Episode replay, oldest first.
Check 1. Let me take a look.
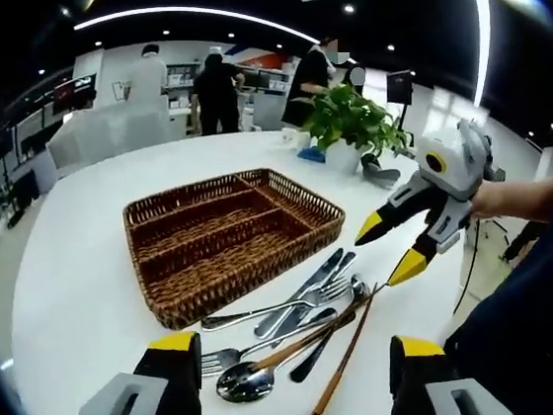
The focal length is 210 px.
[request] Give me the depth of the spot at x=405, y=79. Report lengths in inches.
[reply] 54.3 inches
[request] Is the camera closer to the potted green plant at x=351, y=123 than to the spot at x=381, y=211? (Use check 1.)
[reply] no
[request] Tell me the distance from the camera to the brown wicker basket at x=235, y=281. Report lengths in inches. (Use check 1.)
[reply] 9.1 inches
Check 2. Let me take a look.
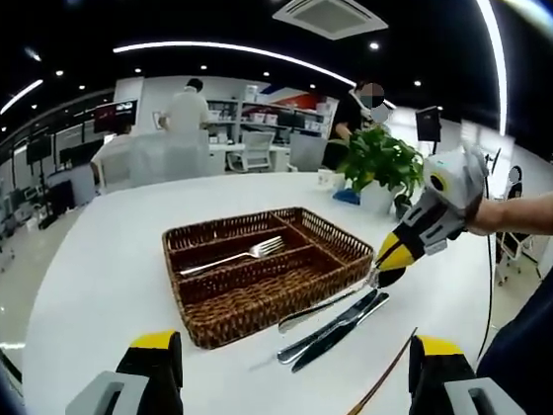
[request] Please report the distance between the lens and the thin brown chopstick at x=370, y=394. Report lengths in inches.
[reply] 5.6 inches
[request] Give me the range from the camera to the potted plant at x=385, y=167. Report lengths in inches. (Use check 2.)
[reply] 24.3 inches
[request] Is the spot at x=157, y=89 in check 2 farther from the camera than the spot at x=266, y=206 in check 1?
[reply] yes
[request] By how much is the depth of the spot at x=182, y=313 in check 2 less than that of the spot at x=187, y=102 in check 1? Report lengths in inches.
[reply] 147.5 inches
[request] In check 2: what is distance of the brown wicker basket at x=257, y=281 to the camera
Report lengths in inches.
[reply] 12.6 inches
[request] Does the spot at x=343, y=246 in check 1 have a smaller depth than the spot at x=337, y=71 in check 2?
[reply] yes
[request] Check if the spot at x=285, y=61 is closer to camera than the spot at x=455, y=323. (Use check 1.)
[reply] no
